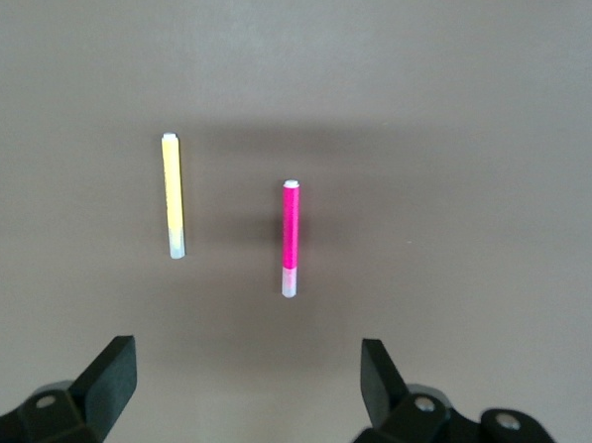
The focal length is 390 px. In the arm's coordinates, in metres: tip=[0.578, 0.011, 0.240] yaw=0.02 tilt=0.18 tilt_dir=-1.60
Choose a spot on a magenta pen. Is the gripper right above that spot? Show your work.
Magenta pen: pixel (291, 238)
Spot straight below the gripper: (266, 195)
Offset right in the image ≈ 0.025 m
Offset up in the image ≈ -0.046 m
Image right, in the arm's axes = (cos(yaw), sin(yaw)) = (cos(0.02), sin(0.02)) = (1.000, 0.020)
Image up, in the arm's axes = (-sin(yaw), cos(yaw)) = (-0.020, 1.000)
Move = offset right × image right + offset up × image up = 0.025 × (1.000, 0.020) + (-0.046) × (-0.020, 1.000) = (0.026, -0.045) m
New position = tip + move = (0.578, 0.011) + (0.026, -0.045) = (0.604, -0.034) m
Distance to move = √(0.026² + (-0.045)²) = 0.052 m
Lined up (within 0.02 m)? 0.052 ≥ 0.02, so no
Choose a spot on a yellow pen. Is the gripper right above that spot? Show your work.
Yellow pen: pixel (174, 196)
Spot straight below the gripper: (266, 195)
Offset right in the image ≈ -0.094 m
Offset up in the image ≈ 0.002 m
Image right, in the arm's axes = (cos(yaw), sin(yaw)) = (cos(0.02), sin(0.02)) = (1.000, 0.020)
Image up, in the arm's axes = (-sin(yaw), cos(yaw)) = (-0.020, 1.000)
Move = offset right × image right + offset up × image up = -0.094 × (1.000, 0.020) + 0.002 × (-0.020, 1.000) = (-0.094, 0.000) m
New position = tip + move = (0.578, 0.011) + (-0.094, 0.000) = (0.484, 0.011) m
Distance to move = √((-0.094)² + 0.000²) = 0.094 m
Lined up (within 0.02 m)? 0.094 ≥ 0.02, so no
